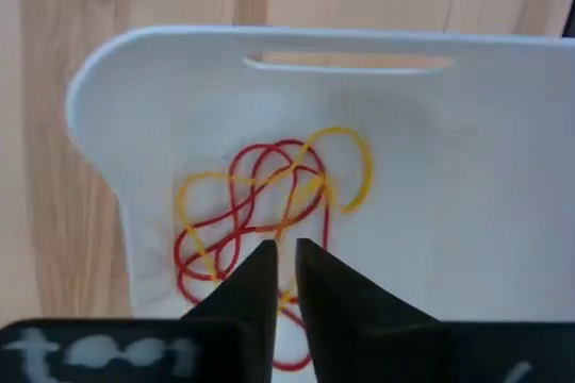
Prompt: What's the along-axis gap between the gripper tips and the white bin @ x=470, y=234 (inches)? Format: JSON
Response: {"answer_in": 2.1}

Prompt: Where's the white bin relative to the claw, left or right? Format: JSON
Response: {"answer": "right"}

